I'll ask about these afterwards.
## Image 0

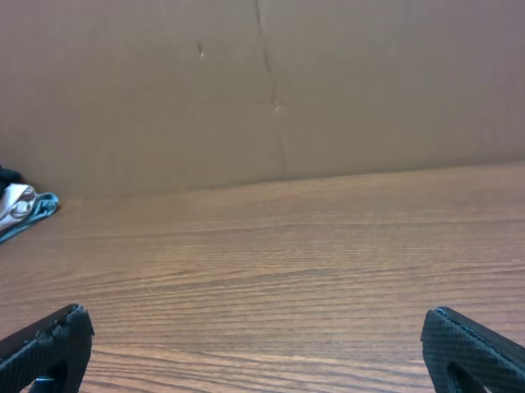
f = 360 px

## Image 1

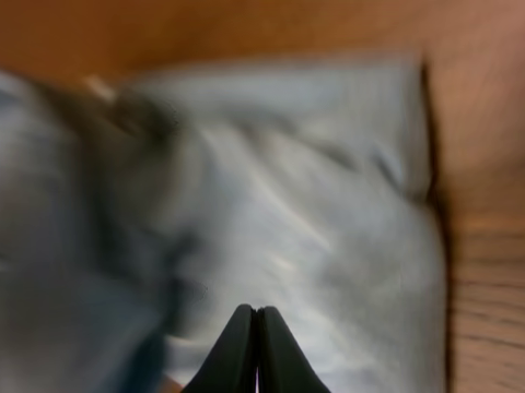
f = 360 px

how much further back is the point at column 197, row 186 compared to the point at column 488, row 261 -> 7.1 centimetres
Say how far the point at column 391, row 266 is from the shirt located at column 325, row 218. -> 3.3 centimetres
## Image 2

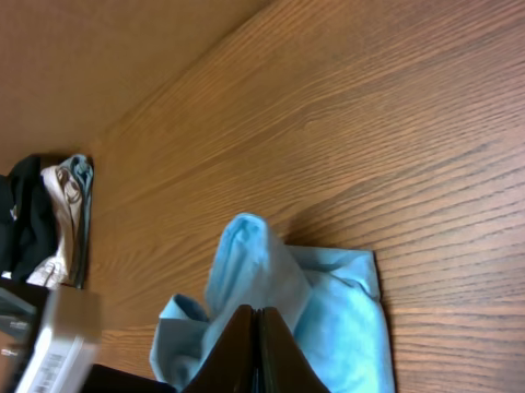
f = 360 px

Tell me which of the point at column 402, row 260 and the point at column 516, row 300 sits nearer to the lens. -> The point at column 516, row 300
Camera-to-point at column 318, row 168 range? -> 38.1 centimetres
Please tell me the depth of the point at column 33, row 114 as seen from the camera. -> 57.4 centimetres
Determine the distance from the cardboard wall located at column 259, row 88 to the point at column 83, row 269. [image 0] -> 38.3 centimetres
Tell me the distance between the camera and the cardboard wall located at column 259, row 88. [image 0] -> 57.8 centimetres
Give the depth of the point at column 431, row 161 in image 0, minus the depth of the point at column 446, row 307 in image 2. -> 30.6 centimetres
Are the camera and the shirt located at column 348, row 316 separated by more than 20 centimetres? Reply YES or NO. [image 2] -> YES
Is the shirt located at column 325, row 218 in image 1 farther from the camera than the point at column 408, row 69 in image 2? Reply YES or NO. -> NO
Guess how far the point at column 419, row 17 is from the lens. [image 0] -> 49.7 centimetres
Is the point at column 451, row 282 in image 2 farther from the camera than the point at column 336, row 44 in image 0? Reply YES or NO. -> NO
